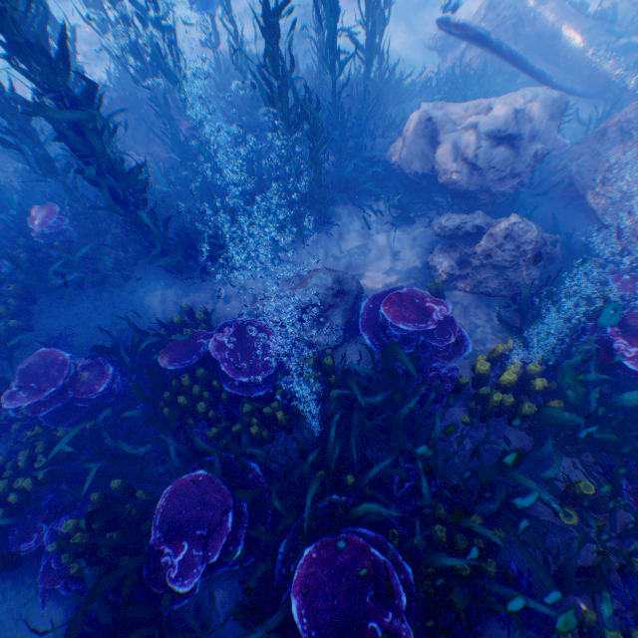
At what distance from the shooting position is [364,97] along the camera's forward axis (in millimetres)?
8211

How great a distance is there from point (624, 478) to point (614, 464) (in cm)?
54

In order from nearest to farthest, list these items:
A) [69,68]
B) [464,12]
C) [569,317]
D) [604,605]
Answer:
[604,605] < [69,68] < [569,317] < [464,12]

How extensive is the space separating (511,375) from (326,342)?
2923 mm

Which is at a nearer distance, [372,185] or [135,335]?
[135,335]

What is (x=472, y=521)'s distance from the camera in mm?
3115

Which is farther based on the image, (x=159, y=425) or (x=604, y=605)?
(x=159, y=425)

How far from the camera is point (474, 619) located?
2.93m

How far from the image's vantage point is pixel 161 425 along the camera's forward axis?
482cm

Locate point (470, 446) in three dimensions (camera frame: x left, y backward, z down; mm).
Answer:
(-2090, -4414, 1759)

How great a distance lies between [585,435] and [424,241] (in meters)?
4.91

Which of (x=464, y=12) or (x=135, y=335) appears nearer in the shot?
(x=135, y=335)

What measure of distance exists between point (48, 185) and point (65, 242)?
7.22ft

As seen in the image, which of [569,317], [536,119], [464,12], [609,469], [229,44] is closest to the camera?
[609,469]

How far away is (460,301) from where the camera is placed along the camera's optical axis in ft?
19.8

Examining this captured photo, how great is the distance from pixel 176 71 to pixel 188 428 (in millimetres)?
7091

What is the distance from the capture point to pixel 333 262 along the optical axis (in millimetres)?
7500

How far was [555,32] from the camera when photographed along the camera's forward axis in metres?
10.3

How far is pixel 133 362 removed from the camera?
5766 mm

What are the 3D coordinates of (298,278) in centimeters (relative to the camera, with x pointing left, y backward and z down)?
(40, -630, -80)

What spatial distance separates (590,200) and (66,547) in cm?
966

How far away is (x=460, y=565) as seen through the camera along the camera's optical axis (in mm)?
3199

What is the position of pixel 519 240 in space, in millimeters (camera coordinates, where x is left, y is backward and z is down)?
(-3244, -5152, -1264)
